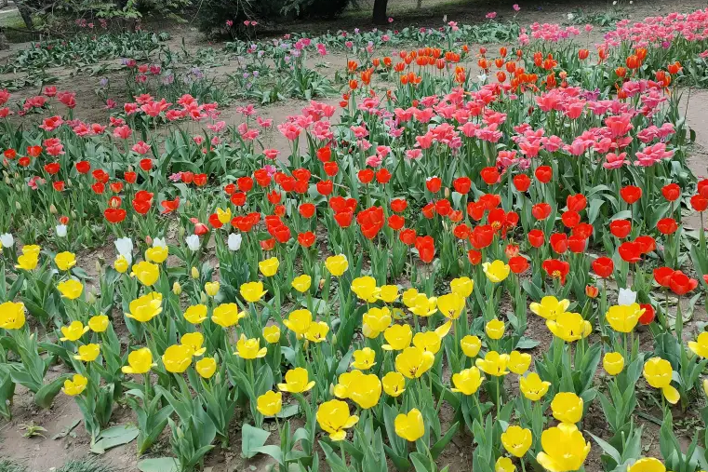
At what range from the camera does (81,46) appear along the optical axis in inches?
521

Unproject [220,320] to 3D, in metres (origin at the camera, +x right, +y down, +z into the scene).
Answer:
(-0.43, 0.27, 2.07)

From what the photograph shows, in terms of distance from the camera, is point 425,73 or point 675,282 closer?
point 675,282

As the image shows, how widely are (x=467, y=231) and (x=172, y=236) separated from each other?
2094 mm

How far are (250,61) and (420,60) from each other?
5.27 meters

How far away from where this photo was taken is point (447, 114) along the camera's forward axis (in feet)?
13.0

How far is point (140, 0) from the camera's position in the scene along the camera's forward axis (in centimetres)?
759

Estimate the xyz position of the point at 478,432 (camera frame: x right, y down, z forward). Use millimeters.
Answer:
(363, 571, 1852)

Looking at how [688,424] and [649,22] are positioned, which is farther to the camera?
[649,22]

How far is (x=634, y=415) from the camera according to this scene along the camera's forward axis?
2.21 meters

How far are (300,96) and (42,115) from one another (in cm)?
297

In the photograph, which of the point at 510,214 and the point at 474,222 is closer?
the point at 510,214

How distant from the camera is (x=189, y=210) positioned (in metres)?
3.93

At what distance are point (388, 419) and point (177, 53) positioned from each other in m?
10.8

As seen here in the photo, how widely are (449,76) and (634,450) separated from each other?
5518mm

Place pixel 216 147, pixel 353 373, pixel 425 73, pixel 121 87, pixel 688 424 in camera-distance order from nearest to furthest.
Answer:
pixel 353 373, pixel 688 424, pixel 216 147, pixel 425 73, pixel 121 87

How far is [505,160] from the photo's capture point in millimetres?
3355

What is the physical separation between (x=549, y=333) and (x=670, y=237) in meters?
0.81

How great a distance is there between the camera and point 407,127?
5.07 meters

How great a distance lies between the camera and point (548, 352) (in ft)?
7.70

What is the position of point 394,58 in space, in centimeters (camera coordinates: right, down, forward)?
(63, -280, 1002)

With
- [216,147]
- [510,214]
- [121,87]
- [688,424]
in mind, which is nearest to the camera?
[688,424]

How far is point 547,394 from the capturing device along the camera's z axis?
2142 mm
